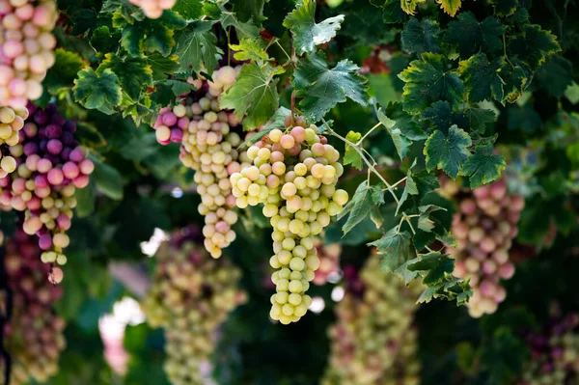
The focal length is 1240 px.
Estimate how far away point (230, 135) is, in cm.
164.3
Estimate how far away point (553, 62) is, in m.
1.877
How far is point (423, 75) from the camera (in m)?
1.515
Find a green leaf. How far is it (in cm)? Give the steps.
Pixel: (327, 85)
Endpoints: (294, 87), (366, 82)
Span in the image = sqrt((366 - 294)**2 + (87 - 82)**2) = 72 px
Actual span ~ 8.6 cm
Distance from the camera = focal length * actual span / span in the image = 1240 * 8.6 / 72 = 148.1 cm
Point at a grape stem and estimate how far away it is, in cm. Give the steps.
Pixel: (363, 158)
Endpoints: (322, 118), (399, 202)
Span in the image = sqrt((399 - 322)**2 + (202 - 118)**2) = 114 px
Actual span ~ 13.9 cm
Distance from the camera = focal length * actual span / span in the image = 1240 * 13.9 / 114 = 151.2 cm
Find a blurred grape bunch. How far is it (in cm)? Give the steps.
Pixel: (483, 239)
Endpoints: (482, 186), (486, 313)
Span in the image = sqrt((486 - 482)**2 + (313 - 186)**2) = 127 px
Actual span ~ 21.2 cm
Distance from the camera = focal length * actual span / span in the image = 1240 * 21.2 / 127 = 207.0 cm
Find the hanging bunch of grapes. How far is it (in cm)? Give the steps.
Pixel: (292, 206)
Endpoints: (290, 117), (292, 321)
Span in the image = sqrt((292 - 290)**2 + (321 - 117)**2) = 204 px
Actual span ~ 24.0 cm
Distance from the camera = focal length * actual span / span in the image = 1240 * 24.0 / 204 = 145.9 cm
